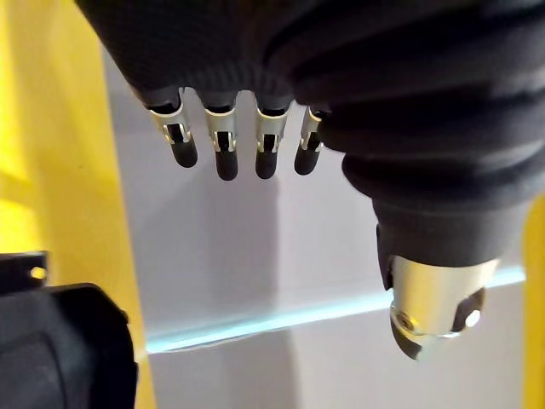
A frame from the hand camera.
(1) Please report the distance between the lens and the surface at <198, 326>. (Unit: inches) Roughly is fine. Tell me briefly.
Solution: Roughly 26 inches from the viewpoint.
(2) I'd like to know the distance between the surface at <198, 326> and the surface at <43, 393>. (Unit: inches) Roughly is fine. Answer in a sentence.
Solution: I get 22 inches.
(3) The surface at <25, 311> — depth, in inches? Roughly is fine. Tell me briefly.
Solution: Estimated at 6 inches.
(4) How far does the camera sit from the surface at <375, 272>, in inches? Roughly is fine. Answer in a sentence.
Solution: It's 31 inches away.
